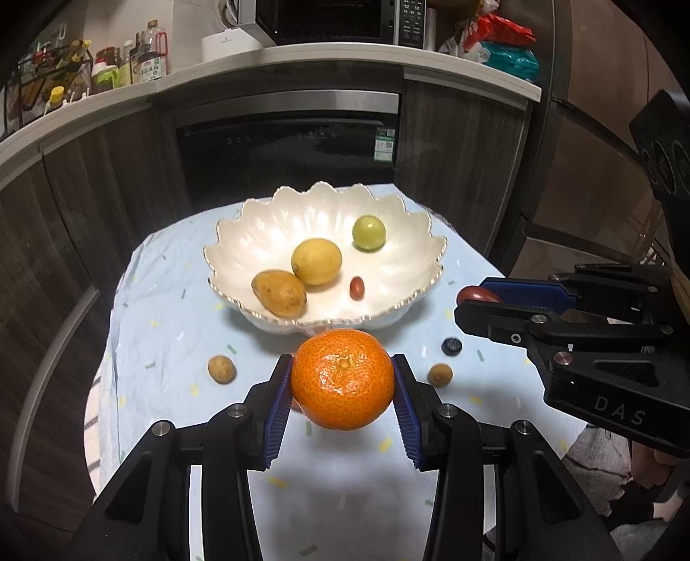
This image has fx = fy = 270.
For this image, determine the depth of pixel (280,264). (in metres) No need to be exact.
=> 0.35 m
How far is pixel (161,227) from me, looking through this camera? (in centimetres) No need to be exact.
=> 62 cm
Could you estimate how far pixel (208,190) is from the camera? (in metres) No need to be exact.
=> 0.66 m
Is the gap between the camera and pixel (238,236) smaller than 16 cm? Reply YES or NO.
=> NO
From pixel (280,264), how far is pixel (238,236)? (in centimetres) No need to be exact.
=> 7 cm
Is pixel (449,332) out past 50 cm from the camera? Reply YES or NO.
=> NO
